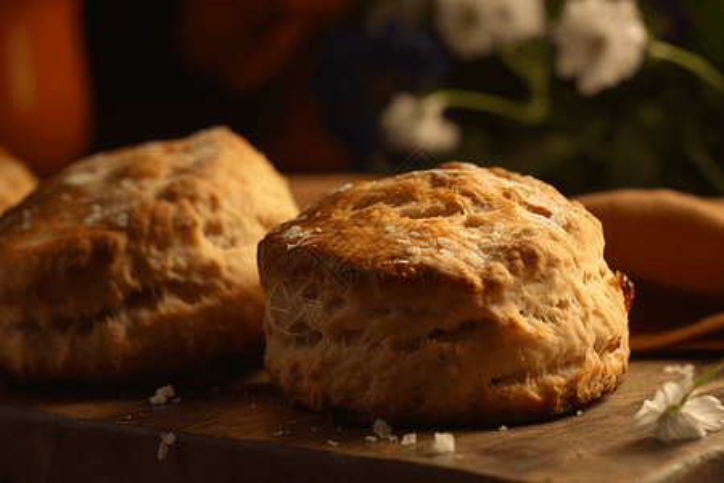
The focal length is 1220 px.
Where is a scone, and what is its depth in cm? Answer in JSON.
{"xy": [444, 301], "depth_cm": 22.9}
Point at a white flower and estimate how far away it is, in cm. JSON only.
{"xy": [419, 124], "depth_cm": 33.2}
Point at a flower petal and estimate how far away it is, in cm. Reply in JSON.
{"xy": [678, 429], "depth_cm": 21.9}
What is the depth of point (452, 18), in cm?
33.4
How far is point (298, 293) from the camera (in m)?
0.244
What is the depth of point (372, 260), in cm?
23.2
